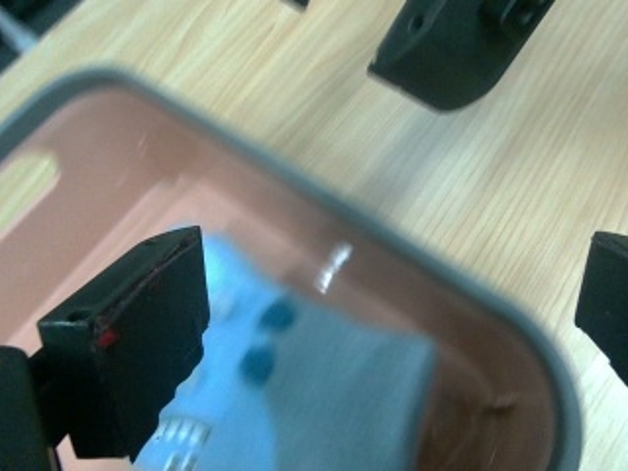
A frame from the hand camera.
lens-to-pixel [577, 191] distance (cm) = 22.1
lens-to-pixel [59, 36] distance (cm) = 39.2
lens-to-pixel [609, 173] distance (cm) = 22.1
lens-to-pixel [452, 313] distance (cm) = 15.0
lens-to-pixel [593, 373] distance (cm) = 18.6
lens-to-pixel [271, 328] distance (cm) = 16.0
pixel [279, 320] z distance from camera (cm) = 16.1
